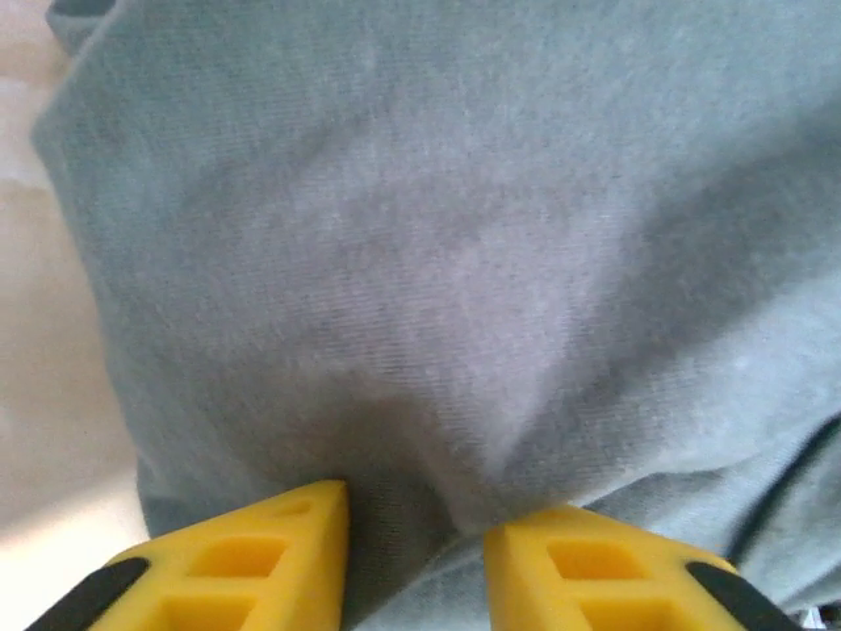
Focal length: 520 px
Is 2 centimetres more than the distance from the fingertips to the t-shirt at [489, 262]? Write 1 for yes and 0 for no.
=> 0
